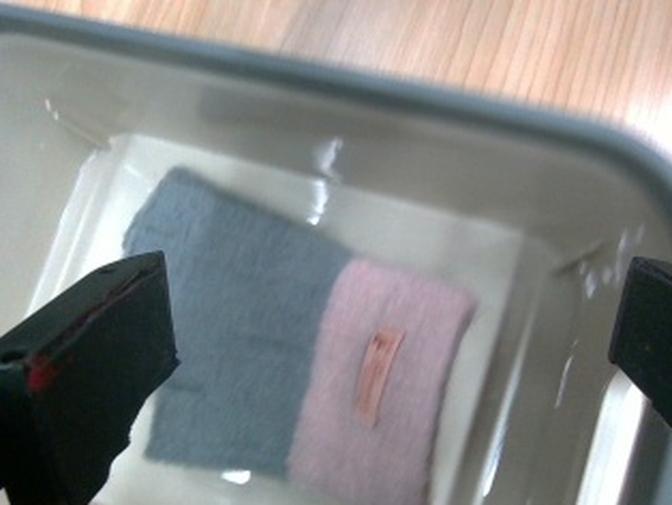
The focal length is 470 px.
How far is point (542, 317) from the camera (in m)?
0.189
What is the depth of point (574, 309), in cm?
18.8
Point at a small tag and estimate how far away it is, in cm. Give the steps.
Position in the image: (388, 337)
Edge pixels: (360, 419), (389, 330)
Apparent span = sqrt((389 - 360)^2 + (419 - 330)^2) = 94 px
Real span: about 3.4 cm
Depth = focal length * real span / apparent span = 470 * 3.4 / 94 = 17.0 cm
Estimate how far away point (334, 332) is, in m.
0.170
